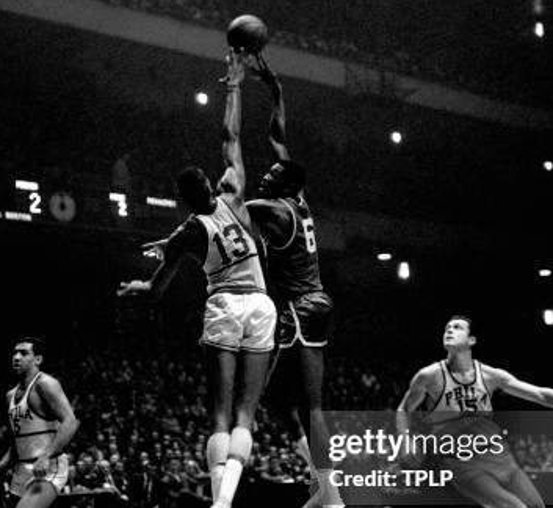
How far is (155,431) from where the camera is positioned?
2174 centimetres

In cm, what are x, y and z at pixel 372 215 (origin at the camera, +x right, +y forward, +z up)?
(255, 3162, 102)

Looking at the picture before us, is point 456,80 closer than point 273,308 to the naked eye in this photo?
No

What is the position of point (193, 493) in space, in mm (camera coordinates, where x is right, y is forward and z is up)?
(-1302, 18238, -3754)

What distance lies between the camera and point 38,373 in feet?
30.5

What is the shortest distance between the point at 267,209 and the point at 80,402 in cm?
1586

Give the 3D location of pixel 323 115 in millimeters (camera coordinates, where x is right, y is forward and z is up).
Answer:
(1315, 33318, 3894)

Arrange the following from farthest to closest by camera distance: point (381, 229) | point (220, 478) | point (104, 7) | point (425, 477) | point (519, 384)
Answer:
point (381, 229)
point (104, 7)
point (425, 477)
point (519, 384)
point (220, 478)

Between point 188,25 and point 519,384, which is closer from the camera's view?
point 519,384

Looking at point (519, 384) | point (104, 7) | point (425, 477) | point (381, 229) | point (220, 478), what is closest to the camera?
point (220, 478)

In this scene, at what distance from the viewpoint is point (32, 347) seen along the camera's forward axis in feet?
30.6

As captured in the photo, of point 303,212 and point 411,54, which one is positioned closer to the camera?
point 303,212

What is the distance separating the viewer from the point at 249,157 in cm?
2938

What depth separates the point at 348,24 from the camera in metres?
32.9

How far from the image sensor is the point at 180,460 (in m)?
18.5

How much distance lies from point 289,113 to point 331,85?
8.01 feet

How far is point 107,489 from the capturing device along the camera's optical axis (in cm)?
1689

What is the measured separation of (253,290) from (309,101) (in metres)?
25.7

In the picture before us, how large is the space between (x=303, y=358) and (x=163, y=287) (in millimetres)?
1103

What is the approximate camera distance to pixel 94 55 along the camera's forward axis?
28031mm

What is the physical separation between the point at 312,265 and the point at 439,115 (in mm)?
26684

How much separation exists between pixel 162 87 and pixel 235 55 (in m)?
23.8

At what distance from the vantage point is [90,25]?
25581 millimetres
